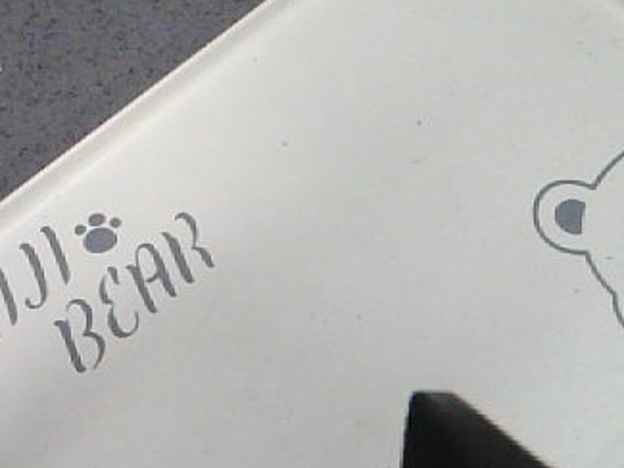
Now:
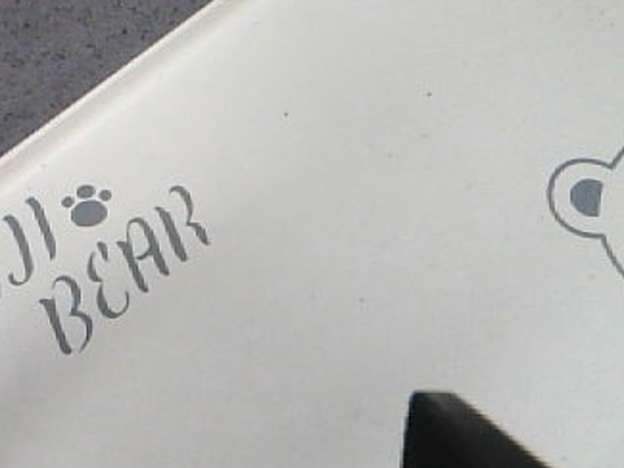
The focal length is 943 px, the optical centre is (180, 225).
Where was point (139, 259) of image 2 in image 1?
[148, 282]
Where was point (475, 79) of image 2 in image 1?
[462, 108]
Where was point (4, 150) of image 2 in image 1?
[20, 183]
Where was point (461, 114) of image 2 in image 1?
[450, 140]
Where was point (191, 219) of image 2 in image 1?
[196, 244]
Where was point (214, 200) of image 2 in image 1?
[217, 225]
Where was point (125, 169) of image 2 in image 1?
[134, 198]
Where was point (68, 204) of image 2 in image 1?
[80, 231]
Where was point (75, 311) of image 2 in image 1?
[88, 332]
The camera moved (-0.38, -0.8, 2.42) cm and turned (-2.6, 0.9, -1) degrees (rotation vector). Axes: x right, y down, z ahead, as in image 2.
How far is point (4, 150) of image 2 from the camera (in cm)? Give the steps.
In image 1: (20, 183)
Lens distortion: small
Corrected for the turn = (20, 183) rotated by (2.6, -0.9, 1) degrees = (5, 137)
Parallax in y = 137 - 150 = -13 px
Pixels from centre = 137 - 225 = -88 px
Depth = (focal length * move down - pixels from centre * move ahead) / parallax = (943 * (-0.8) - (-88) * 2.42) / (-13) = (-754.4 - (-212.96)) / (-13) = -541.44 / (-13) = 41.6 cm
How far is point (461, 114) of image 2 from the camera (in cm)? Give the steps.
In image 1: (450, 140)
Lens distortion: small
Corrected for the turn = (450, 140) rotated by (2.6, -0.9, 1) degrees = (437, 102)
Parallax in x = 437 - 461 = -24 px
Pixels from centre = 437 - 180 = 257 px
Depth = (focal length * move right - pixels from centre * move ahead) / parallax = (943 * (-0.38) - 257 * 2.42) / (-24) = (-358.34 - 621.94) / (-24) = -980.28 / (-24) = 40.8 cm
